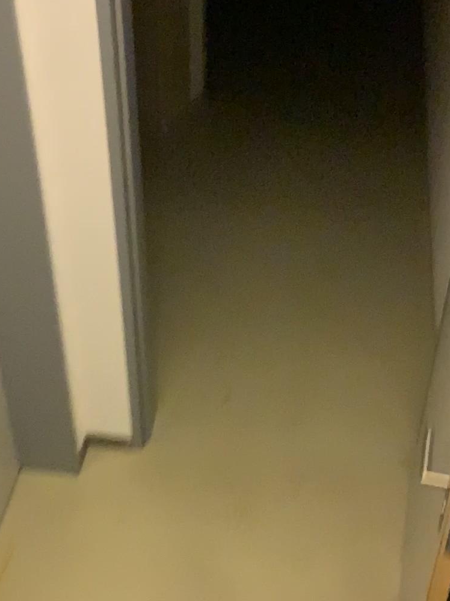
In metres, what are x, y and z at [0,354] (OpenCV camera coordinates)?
(-0.66, 0.16, 2.84)

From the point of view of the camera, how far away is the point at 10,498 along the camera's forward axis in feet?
10.1

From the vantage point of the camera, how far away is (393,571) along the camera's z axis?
9.34 ft

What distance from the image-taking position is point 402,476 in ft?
10.4

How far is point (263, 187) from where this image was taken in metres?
4.49

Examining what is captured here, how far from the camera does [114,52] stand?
243 cm

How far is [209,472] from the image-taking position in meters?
3.18

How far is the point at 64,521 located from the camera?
3.01 metres

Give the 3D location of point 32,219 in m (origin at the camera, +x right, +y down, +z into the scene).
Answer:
(-0.50, -0.21, 2.52)

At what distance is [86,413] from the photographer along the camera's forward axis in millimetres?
3094

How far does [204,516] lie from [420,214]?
1896 millimetres

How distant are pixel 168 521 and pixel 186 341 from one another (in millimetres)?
842

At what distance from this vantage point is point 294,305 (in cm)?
383

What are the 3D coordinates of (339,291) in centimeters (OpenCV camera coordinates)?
(46, -4, 390)
